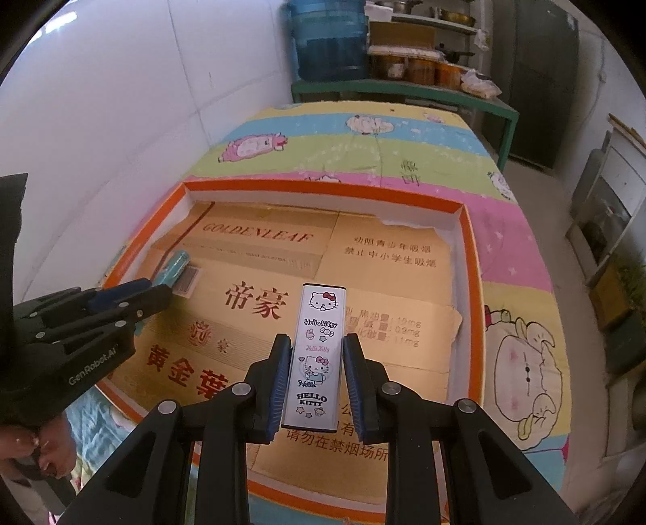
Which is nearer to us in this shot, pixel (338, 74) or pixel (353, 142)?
Pixel (353, 142)
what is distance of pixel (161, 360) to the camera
15.6 cm
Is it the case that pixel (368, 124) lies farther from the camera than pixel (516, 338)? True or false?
True
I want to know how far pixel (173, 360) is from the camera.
15.6 cm
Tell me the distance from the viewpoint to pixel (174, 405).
6.1 cm
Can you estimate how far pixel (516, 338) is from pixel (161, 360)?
27.0 cm
